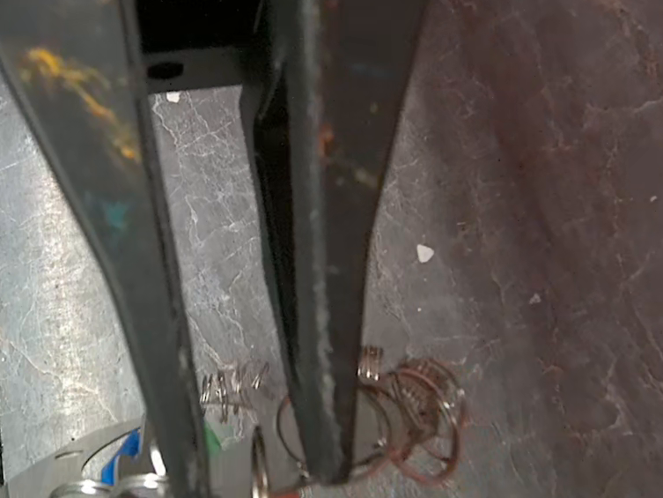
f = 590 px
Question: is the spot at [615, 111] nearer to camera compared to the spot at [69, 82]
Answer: No.

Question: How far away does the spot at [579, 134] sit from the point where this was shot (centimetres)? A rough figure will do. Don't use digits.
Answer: Thirty-four centimetres.

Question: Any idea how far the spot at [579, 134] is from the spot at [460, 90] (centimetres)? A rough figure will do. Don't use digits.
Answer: Seven centimetres.

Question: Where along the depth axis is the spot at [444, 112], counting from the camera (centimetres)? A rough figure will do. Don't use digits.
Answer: Thirty-three centimetres.

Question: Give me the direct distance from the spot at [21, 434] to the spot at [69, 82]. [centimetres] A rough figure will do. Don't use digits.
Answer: Twenty-eight centimetres.

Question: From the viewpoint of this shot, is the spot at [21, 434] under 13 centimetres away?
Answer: No.

